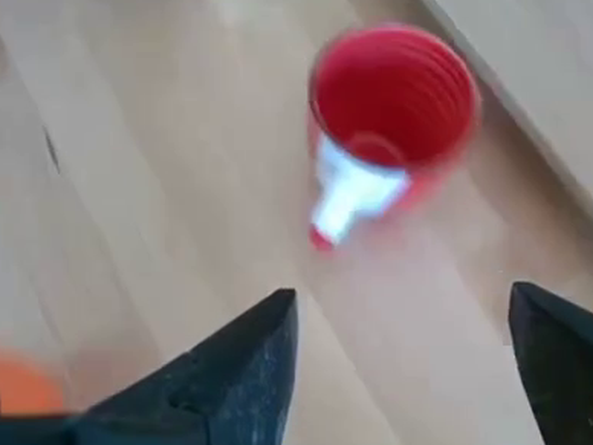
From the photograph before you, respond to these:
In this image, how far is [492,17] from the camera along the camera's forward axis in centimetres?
33.4

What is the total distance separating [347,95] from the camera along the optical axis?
0.951ft

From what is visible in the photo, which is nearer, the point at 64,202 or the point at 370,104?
the point at 370,104

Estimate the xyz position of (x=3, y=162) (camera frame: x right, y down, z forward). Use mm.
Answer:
(-182, -37, 334)

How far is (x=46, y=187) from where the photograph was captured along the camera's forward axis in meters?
0.330

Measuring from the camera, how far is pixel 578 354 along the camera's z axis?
73 millimetres

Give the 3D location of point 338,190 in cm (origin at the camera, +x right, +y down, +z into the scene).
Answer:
(2.1, -1.6, 24.6)

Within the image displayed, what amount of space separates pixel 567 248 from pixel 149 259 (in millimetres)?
282

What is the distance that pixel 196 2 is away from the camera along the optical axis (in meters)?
0.379

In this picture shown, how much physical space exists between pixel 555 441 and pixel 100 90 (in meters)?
0.347

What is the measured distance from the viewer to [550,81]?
320mm

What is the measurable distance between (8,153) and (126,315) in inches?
5.13

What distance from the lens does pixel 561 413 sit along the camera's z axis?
7.8 centimetres

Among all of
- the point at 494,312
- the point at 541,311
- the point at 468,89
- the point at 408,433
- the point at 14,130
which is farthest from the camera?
the point at 14,130

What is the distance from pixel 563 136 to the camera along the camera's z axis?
307 mm

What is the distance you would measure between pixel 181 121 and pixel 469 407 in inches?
10.44

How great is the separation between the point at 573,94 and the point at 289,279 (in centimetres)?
22.8

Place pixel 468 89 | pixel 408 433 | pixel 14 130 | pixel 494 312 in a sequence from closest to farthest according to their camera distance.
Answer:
pixel 468 89 < pixel 408 433 < pixel 494 312 < pixel 14 130

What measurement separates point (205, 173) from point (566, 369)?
0.938 feet

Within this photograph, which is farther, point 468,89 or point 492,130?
point 492,130

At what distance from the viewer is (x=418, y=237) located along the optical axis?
12.96 inches

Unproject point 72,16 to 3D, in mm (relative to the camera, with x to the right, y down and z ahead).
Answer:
(-155, -145, 370)

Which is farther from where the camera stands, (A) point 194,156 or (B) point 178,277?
(A) point 194,156
